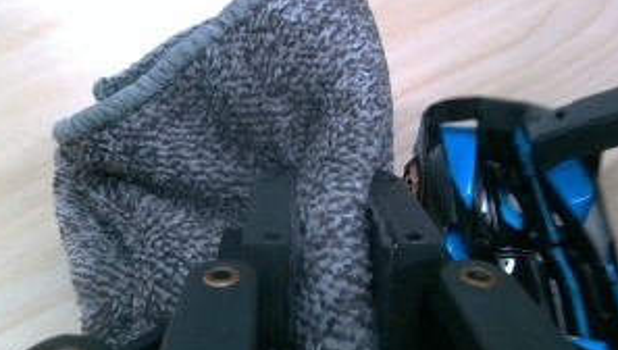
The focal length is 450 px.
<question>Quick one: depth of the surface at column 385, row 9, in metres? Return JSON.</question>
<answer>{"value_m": 0.248}</answer>
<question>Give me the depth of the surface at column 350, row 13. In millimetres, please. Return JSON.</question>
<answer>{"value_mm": 93}</answer>
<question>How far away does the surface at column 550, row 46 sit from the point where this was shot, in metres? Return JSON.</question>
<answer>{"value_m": 0.253}</answer>
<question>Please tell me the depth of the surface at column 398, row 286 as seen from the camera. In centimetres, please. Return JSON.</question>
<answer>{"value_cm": 7.0}</answer>
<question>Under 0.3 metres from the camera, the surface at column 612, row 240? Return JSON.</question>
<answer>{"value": true}</answer>
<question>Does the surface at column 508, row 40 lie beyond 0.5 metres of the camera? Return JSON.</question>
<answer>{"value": false}</answer>
